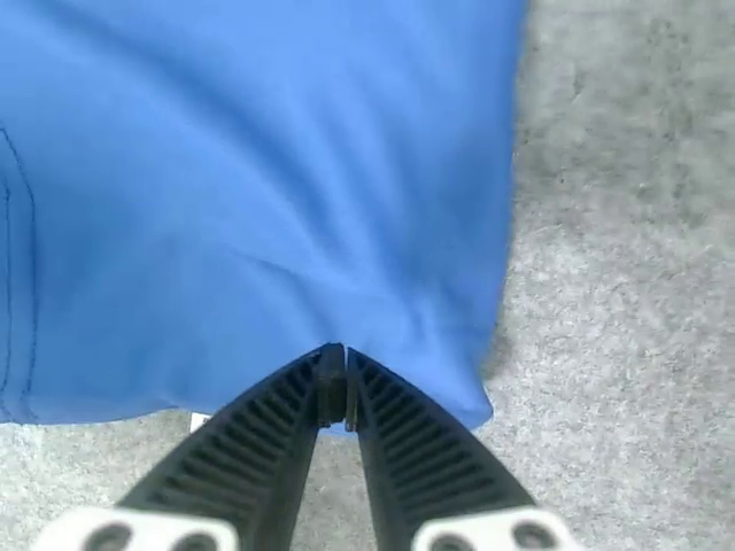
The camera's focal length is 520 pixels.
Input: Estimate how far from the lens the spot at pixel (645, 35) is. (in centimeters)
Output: 15.1 cm
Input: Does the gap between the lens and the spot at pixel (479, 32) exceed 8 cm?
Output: Yes
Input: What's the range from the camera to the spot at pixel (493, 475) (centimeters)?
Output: 8.7 cm
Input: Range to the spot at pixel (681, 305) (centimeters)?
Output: 17.3 cm
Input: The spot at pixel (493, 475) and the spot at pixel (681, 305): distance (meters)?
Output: 0.121 m
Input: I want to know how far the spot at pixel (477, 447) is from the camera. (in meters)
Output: 0.094 m
